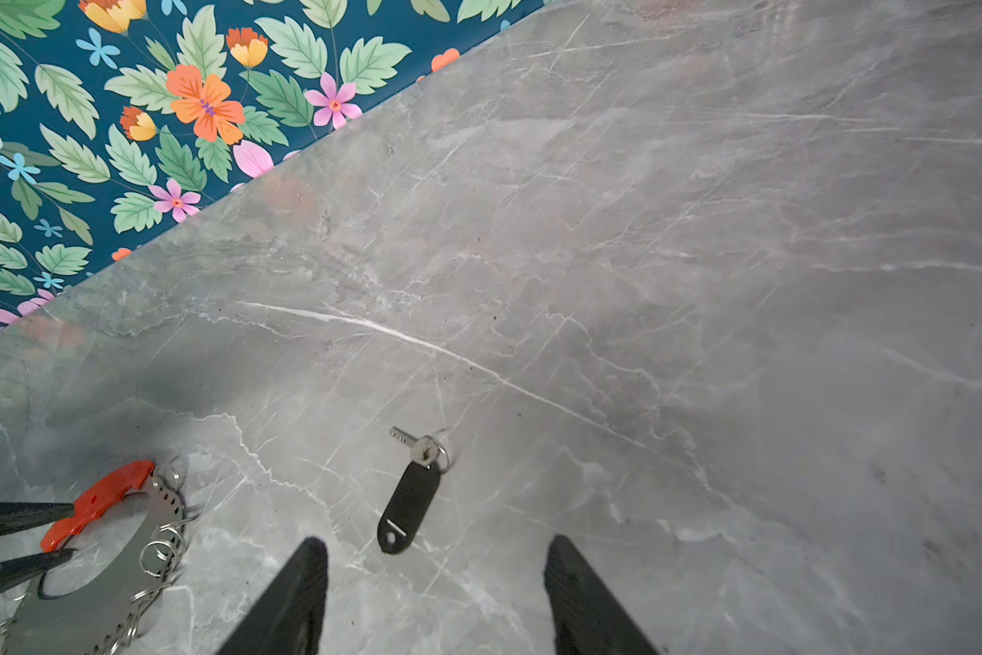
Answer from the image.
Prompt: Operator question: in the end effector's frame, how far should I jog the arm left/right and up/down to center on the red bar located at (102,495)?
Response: left 26.3 centimetres, down 17.3 centimetres

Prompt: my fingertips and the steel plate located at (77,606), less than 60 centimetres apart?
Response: yes

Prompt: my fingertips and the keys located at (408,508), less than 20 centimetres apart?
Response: yes

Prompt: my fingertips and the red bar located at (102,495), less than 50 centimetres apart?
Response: yes

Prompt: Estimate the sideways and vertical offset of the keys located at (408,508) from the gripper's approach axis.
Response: left 1.1 centimetres, down 9.1 centimetres

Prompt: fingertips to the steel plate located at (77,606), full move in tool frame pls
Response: left 25.0 centimetres, down 20.8 centimetres, forward 11.2 centimetres

